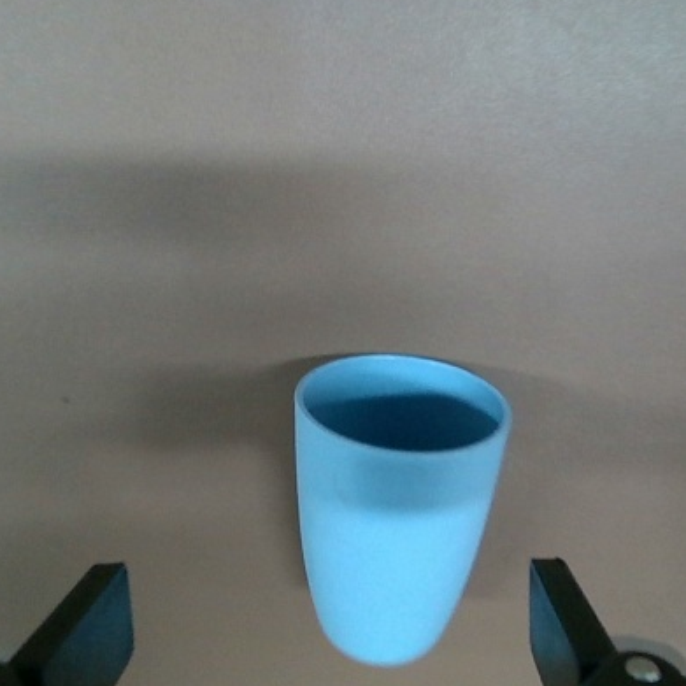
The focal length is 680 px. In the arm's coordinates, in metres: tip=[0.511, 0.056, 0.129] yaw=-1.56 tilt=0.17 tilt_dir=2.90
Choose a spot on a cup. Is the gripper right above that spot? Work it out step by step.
Cup: at (399, 518)
Where the gripper would land: (351, 442)
Gap right in the image ≈ 0.017 m
Gap up in the image ≈ -0.027 m
Image right, in the arm's axes = (cos(yaw), sin(yaw)) = (cos(-1.56), sin(-1.56)) = (0.011, -1.000)
Image up, in the arm's axes = (-sin(yaw), cos(yaw)) = (1.000, 0.011)
Move = gap right × image right + gap up × image up = 0.017 × (0.011, -1.000) + (-0.027) × (1.000, 0.011) = (-0.027, -0.017) m
Goal = tip + move = (0.511, 0.056) + (-0.027, -0.017) = (0.484, 0.039) m
Length of the move = √((-0.027)² + (-0.017)²) = 0.032 m
Lined up (within 0.02 m)? 0.032 ≥ 0.02, so no
